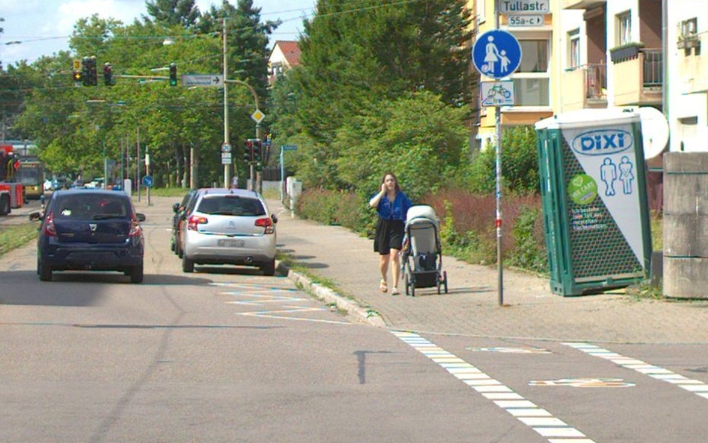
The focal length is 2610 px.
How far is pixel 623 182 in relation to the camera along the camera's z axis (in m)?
33.0

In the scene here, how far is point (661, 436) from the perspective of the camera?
15.6m

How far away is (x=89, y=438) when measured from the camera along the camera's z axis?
15271 millimetres

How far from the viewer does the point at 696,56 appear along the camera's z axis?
5841 cm

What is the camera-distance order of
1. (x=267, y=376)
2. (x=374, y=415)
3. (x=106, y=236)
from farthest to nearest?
1. (x=106, y=236)
2. (x=267, y=376)
3. (x=374, y=415)

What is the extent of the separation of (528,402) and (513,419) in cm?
125

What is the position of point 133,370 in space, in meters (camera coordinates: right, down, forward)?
(-1.78, 1.19, 21.01)

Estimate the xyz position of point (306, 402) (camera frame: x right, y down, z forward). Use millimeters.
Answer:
(-330, 1240, 18073)

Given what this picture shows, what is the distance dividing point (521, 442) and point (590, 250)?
1773cm

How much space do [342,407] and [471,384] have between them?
245 cm

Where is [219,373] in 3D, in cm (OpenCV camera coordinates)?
(-108, 121, 2092)

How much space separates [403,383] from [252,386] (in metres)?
1.17

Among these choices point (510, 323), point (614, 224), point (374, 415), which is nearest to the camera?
point (374, 415)

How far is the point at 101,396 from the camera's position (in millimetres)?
18402

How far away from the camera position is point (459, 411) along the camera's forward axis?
17.4 metres

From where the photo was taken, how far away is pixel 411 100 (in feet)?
251

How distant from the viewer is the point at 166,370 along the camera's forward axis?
21077 mm

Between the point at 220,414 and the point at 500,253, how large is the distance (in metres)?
29.5

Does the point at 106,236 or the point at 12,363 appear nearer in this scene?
the point at 12,363

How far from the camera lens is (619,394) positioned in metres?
18.8

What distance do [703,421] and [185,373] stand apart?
5536 mm

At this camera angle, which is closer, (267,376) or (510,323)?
(267,376)
